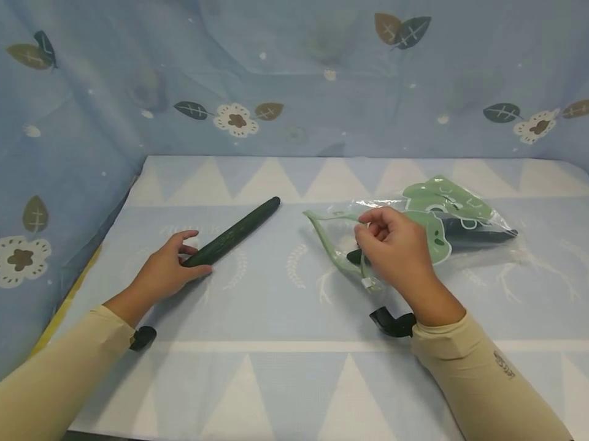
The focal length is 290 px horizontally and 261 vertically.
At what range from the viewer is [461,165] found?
63.2cm

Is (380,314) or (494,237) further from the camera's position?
(494,237)

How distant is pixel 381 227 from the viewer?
0.390m

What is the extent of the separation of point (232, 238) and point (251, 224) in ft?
0.168

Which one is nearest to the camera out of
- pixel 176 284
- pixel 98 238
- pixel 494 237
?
pixel 176 284

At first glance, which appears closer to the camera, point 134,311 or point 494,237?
point 134,311

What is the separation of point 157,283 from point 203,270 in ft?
0.326

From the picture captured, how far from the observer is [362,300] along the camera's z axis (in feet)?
1.525

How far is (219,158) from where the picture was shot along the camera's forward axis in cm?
73.2

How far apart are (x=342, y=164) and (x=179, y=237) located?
0.391 m

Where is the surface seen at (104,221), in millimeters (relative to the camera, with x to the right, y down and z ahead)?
(-395, 3, 626)

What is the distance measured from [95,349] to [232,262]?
0.241 metres

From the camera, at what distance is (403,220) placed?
0.345 metres

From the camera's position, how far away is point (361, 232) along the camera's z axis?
1.235ft

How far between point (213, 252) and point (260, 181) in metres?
0.214

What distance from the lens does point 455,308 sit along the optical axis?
1.041 ft

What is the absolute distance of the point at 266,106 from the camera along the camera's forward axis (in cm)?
60.1

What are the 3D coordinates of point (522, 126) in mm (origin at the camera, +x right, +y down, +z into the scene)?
(461, -211, 565)

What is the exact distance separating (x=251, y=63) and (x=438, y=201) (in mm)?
445

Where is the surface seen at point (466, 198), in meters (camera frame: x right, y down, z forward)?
(0.331, -0.047, 0.543)

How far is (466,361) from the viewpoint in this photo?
0.985 feet

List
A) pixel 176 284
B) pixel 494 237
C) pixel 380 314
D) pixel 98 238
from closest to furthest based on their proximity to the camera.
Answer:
pixel 380 314 → pixel 176 284 → pixel 494 237 → pixel 98 238

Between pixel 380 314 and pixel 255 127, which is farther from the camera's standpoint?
pixel 255 127
